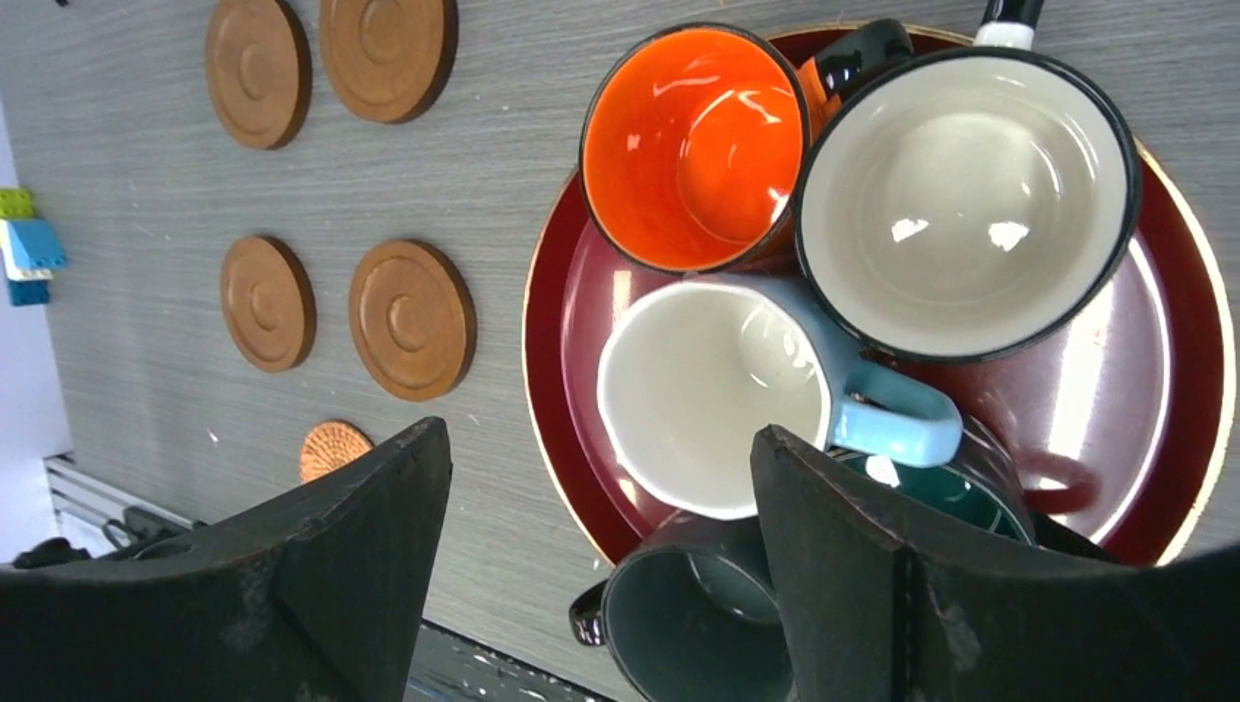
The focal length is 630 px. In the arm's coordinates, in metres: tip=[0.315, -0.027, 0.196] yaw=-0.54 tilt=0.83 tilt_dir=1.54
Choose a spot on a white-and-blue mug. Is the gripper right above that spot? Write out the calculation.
White-and-blue mug: at (768, 350)
Spot straight below the gripper: (777, 341)
Offset right in the image: about -0.004 m
Offset up in the image: about -0.003 m
Image right, in the arm's axes = (cos(yaw), sin(yaw)) = (cos(-0.54), sin(-0.54)) = (0.858, -0.514)
Image up, in the arm's axes = (-sin(yaw), cos(yaw)) = (0.514, 0.858)
Move = offset right * image right + offset up * image up = -0.004 * (0.858, -0.514) + (-0.003) * (0.514, 0.858) = (-0.005, -0.001) m
Goal = tip + move = (0.315, -0.027) + (-0.005, -0.001) = (0.310, -0.028) m
Distance to move = sqrt((-0.005)^2 + (-0.001)^2) = 0.005 m
Lined up (within 0.02 m)? 0.005 < 0.02, so yes
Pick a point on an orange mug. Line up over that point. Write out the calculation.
Orange mug: at (708, 116)
Spot straight below the gripper: (777, 341)
Offset right in the image: about -0.035 m
Offset up in the image: about 0.105 m
Image right, in the arm's axes = (cos(yaw), sin(yaw)) = (cos(-0.54), sin(-0.54)) = (0.858, -0.514)
Image up, in the arm's axes = (-sin(yaw), cos(yaw)) = (0.514, 0.858)
Move = offset right * image right + offset up * image up = -0.035 * (0.858, -0.514) + 0.105 * (0.514, 0.858) = (0.024, 0.108) m
Goal = tip + move = (0.315, -0.027) + (0.024, 0.108) = (0.339, 0.081) m
Distance to move = sqrt(0.024^2 + 0.108^2) = 0.111 m
Lined up already (within 0.02 m)? 0.111 >= 0.02, so no
